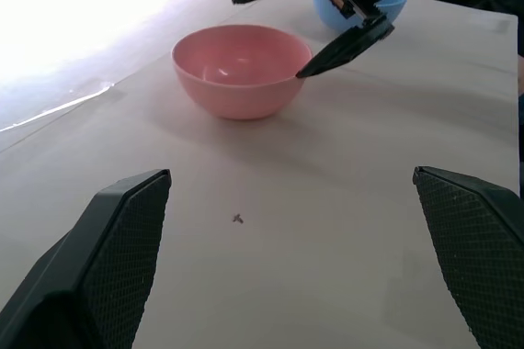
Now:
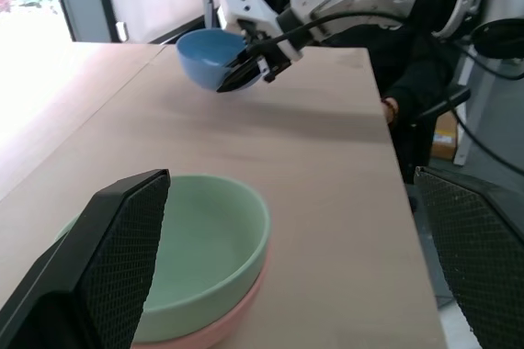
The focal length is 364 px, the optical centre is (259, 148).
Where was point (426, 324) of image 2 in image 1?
hidden
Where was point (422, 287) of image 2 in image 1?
hidden
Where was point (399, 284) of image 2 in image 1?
hidden
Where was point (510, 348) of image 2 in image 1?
on the gripper
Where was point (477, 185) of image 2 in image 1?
on the gripper
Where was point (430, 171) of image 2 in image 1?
on the gripper
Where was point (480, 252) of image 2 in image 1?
on the gripper
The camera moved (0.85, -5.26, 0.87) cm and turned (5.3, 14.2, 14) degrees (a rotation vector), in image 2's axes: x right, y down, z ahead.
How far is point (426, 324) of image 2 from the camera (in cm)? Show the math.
Match in image 1: hidden, so can't triangulate
Depth by eye ≈ 24.8 cm
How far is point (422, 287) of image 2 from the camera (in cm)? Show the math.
Match in image 1: hidden, so can't triangulate
Depth by eye ≈ 27.2 cm
